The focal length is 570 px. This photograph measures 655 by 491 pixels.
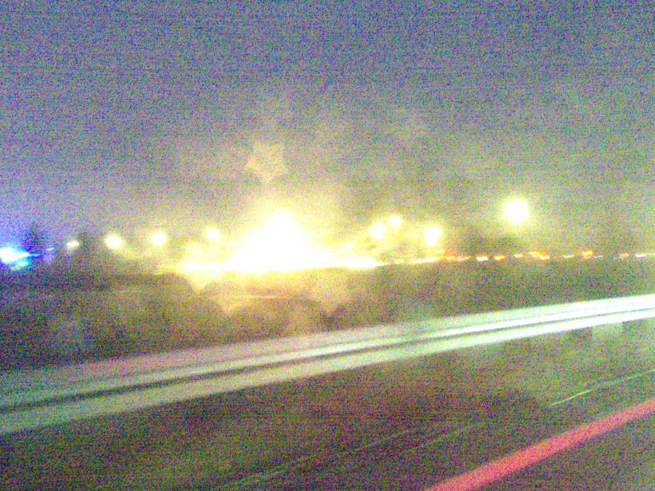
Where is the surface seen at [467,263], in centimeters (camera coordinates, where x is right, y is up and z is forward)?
(373, -46, 1605)

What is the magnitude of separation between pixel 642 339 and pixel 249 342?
30.9 metres

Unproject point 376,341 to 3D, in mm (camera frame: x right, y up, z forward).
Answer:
(3472, -6682, 42377)

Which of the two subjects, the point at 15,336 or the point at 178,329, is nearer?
the point at 15,336

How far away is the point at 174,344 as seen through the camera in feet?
122

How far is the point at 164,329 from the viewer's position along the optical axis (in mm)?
45050

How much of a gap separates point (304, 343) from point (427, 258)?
119ft

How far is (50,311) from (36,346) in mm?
22955

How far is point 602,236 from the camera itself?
75.4m

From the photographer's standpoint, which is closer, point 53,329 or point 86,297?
point 53,329

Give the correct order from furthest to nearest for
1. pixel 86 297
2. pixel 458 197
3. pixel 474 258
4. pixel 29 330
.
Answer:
1. pixel 458 197
2. pixel 86 297
3. pixel 29 330
4. pixel 474 258

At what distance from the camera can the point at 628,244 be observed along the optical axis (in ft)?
252

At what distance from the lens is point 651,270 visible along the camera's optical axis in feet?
241

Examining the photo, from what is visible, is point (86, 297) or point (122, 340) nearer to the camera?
point (122, 340)

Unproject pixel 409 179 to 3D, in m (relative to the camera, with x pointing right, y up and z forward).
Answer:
(10.58, 8.45, 76.46)

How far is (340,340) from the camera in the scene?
158 feet

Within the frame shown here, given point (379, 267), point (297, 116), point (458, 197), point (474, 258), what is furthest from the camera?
point (379, 267)

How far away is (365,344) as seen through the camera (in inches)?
1612

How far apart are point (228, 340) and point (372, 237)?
39939mm

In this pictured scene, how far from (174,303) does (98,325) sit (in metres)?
19.4

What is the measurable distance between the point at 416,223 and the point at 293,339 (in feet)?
146

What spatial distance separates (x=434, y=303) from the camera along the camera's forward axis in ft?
45.6

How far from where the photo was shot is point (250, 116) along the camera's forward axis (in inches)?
82.4
